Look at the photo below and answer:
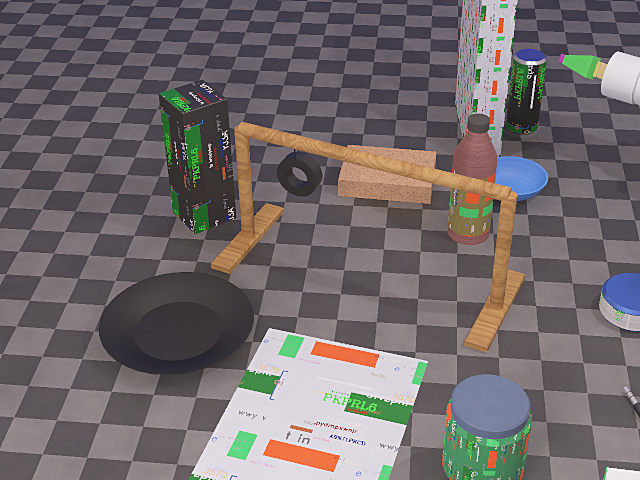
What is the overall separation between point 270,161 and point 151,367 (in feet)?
1.639

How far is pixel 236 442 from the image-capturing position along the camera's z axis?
1174mm

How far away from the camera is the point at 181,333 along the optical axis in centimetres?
131.7

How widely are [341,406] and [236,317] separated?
0.652 feet

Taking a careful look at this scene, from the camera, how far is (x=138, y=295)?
1.362 metres

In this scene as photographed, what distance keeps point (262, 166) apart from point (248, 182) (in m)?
0.228

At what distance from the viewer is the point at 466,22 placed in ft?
5.359

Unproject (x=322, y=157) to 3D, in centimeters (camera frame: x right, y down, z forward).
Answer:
(0.4, -13.3, 165.3)

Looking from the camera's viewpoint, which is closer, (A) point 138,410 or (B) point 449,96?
(A) point 138,410

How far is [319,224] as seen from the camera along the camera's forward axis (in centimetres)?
150.8

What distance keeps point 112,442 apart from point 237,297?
0.877 feet

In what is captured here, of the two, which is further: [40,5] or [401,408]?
[40,5]

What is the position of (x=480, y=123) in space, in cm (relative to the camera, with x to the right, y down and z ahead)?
(21.3, -15.5, 136.5)

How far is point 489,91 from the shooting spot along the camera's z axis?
1559 millimetres

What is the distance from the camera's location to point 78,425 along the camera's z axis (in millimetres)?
1198

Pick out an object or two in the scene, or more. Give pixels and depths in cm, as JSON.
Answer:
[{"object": "plate", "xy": [176, 323], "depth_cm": 133.2}, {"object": "can", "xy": [526, 91], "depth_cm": 164.8}]

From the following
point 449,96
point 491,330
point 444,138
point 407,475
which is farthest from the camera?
point 449,96

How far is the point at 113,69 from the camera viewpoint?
1.903 meters
